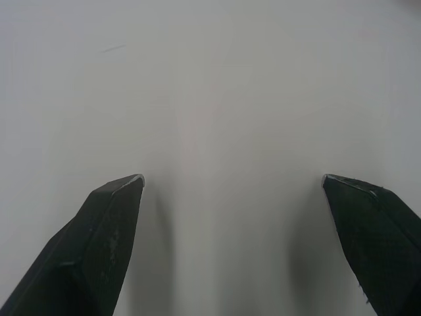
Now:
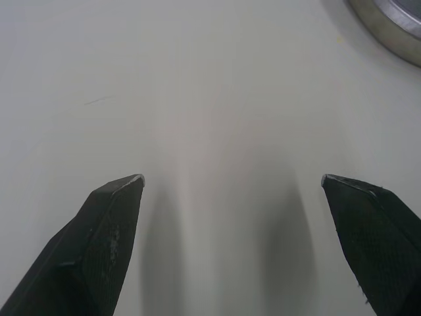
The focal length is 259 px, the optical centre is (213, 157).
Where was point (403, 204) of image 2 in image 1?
on the gripper
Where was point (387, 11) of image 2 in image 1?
out of view
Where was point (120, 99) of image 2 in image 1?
[131, 47]
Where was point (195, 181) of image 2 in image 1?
[207, 128]
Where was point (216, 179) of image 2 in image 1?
[229, 126]
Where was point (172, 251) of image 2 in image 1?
[180, 198]
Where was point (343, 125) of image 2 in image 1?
[367, 74]
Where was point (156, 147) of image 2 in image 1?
[168, 94]
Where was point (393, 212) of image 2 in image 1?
on the gripper
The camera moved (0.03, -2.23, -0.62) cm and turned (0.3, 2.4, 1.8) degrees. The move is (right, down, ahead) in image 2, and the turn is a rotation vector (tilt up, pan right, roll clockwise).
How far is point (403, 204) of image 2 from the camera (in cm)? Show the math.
In image 1: it moves with the camera, so can't triangulate
Estimated depth ≈ 6.8 cm
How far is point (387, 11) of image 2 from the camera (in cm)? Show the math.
In image 1: out of view, so can't triangulate
Estimated depth ≈ 12.6 cm
